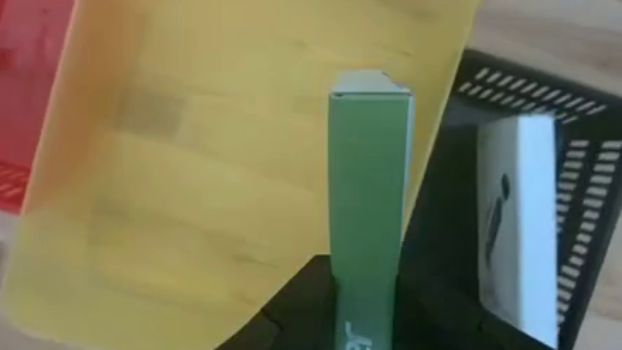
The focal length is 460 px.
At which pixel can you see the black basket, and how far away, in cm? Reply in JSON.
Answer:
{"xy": [583, 205], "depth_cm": 26.3}

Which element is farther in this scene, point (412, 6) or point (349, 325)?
point (412, 6)

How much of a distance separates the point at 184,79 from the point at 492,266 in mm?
219

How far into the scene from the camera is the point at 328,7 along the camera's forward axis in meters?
0.29

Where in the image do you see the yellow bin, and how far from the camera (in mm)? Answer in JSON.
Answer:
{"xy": [231, 148], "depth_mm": 294}

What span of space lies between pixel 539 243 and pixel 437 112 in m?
0.08

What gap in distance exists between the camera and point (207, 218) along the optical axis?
0.972 ft

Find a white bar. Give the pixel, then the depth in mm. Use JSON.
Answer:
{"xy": [519, 220], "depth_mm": 226}

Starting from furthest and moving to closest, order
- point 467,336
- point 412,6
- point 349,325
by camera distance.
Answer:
point 412,6
point 349,325
point 467,336

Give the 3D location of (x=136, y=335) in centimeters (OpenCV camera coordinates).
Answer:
(-11.5, 10.6, 29.8)

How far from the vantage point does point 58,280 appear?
29.6cm

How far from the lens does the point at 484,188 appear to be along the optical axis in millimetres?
281

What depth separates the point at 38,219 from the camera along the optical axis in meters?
0.24

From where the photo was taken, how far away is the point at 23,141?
28.8 centimetres

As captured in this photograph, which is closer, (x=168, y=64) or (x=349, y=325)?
(x=349, y=325)

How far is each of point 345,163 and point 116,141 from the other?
247mm

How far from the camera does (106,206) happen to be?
295mm

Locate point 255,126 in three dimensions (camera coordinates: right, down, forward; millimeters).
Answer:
(-35, -31, 294)

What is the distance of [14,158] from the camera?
0.944 ft

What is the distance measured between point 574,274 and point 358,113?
9.33 inches

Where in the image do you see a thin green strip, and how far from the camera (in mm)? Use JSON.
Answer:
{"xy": [369, 177], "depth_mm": 83}
